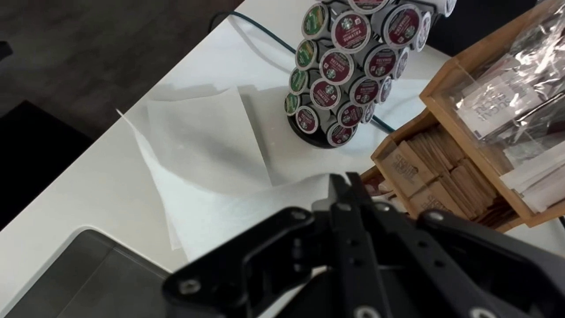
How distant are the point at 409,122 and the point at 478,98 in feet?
0.328

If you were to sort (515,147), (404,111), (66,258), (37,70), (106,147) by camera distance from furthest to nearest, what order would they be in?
(37,70)
(404,111)
(106,147)
(66,258)
(515,147)

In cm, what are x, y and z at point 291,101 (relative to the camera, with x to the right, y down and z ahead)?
(1.1, -10.9, 59.7)

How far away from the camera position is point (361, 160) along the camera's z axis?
63.7cm

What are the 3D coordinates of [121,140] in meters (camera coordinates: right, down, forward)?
(-0.280, -0.034, 0.555)

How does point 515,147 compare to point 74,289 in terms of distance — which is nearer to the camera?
point 515,147

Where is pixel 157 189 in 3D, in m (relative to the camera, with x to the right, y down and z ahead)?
(-0.206, 0.047, 0.525)

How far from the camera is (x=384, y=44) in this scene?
1.382 ft

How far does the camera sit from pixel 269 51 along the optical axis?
2.406ft

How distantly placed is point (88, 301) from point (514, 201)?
1.779 feet

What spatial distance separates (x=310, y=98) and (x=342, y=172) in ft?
0.548

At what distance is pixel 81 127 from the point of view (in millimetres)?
1530

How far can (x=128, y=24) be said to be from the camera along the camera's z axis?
1.894 m

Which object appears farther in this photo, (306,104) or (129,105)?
(129,105)

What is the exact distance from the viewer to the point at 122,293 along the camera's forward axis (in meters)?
0.465

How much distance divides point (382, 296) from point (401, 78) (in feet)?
2.567

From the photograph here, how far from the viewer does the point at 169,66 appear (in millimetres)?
1809

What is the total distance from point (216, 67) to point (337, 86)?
0.302 metres

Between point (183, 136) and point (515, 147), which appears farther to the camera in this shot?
point (183, 136)

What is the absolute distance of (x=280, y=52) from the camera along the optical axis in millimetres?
740

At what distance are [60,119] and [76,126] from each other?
79 mm

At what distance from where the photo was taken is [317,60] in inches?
19.32

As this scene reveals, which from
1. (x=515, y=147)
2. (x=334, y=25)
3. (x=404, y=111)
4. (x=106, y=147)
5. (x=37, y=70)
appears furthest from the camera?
(x=37, y=70)
